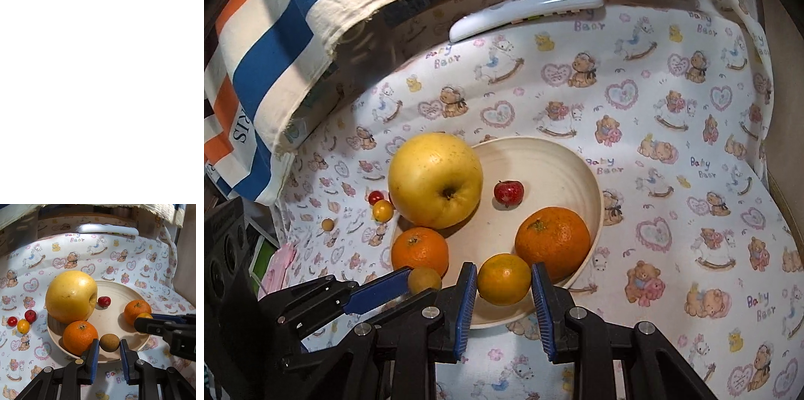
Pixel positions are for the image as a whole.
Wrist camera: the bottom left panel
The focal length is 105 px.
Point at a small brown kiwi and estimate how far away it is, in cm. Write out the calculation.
Position in the image: (109, 343)
Opposite edges: (99, 342), (119, 343)
Size in the image = √((119 − 99)² + (343 − 342)²) = 20 px
Physical size ≈ 2.3 cm
Depth = focal length × physical size / size in the image = 105 × 2.3 / 20 = 12.1 cm
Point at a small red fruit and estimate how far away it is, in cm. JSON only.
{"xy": [103, 301], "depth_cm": 20.4}
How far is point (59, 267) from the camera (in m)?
0.181
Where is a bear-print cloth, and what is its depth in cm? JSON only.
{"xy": [126, 257], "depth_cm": 24.7}
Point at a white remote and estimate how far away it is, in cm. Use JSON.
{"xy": [107, 229], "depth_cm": 16.5}
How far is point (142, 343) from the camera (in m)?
0.144
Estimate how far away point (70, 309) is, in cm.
13.4
